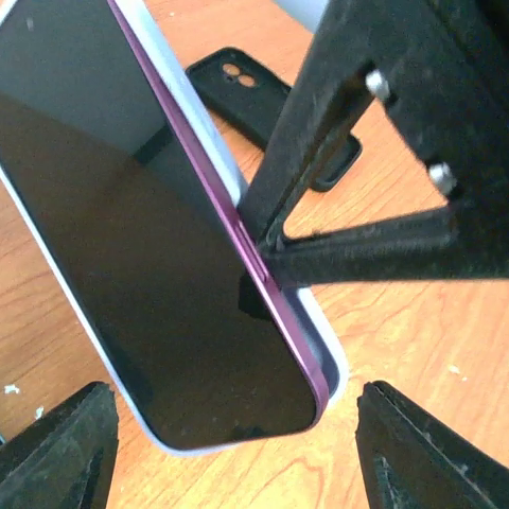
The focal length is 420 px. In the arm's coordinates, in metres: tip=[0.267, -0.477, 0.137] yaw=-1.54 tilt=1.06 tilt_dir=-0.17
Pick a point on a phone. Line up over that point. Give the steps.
Phone: at (141, 234)
Going straight down, the gripper lands at: (185, 445)
Gap right in the image ~ -0.027 m
Gap up in the image ~ 0.049 m
Image right, in the arm's axes = (cos(yaw), sin(yaw)) = (cos(-1.54), sin(-1.54)) = (0.031, -1.000)
Image up, in the arm's axes = (-sin(yaw), cos(yaw)) = (1.000, 0.031)
Move = gap right * image right + gap up * image up = -0.027 * (0.031, -1.000) + 0.049 * (1.000, 0.031) = (0.048, 0.029) m
New position = tip + move = (0.267, -0.477) + (0.048, 0.029) = (0.315, -0.448) m
Length of the move = sqrt(0.048**2 + 0.029**2) = 0.056 m
Already lined up (within 0.02 m)? 0.056 >= 0.02, so no
